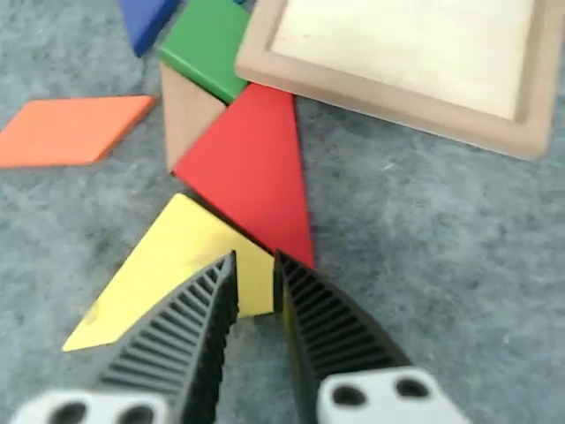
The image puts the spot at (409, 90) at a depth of 0.158 meters.
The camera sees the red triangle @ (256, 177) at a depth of 0.155 meters.
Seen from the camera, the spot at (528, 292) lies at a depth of 0.145 meters.
